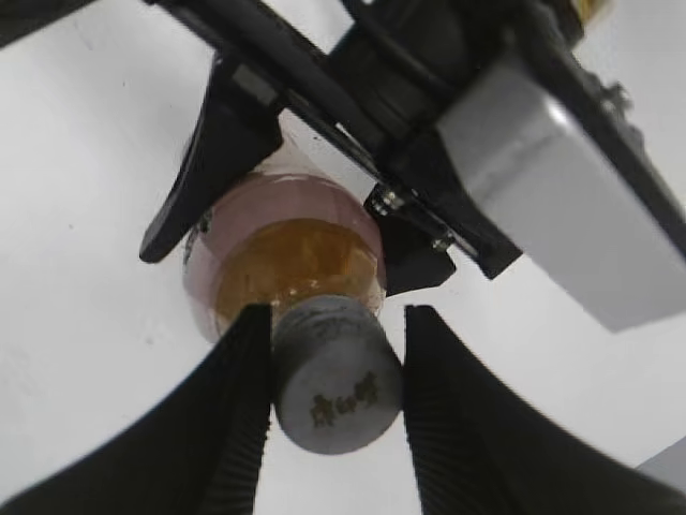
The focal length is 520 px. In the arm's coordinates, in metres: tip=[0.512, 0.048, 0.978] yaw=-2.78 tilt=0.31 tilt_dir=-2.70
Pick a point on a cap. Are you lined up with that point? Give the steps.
Cap: pixel (338, 392)
Going straight down, the gripper lands at: (340, 348)
Error right in the picture ~ -0.003 m
Error up in the picture ~ -0.003 m
Picture right, in the arm's axes = (cos(yaw), sin(yaw)) = (cos(-2.78), sin(-2.78)) = (-0.935, -0.354)
Picture up, in the arm's axes = (-sin(yaw), cos(yaw)) = (0.354, -0.935)
Move = error right * picture right + error up * picture up = -0.003 * (-0.935, -0.354) + (-0.003) * (0.354, -0.935) = (0.002, 0.004) m
Target = tip + move = (0.512, 0.048) + (0.002, 0.004) = (0.514, 0.052) m
Length of the move = sqrt(0.002**2 + 0.004**2) = 0.004 m
Lined up (within 0.02 m)? 0.004 < 0.02, so yes
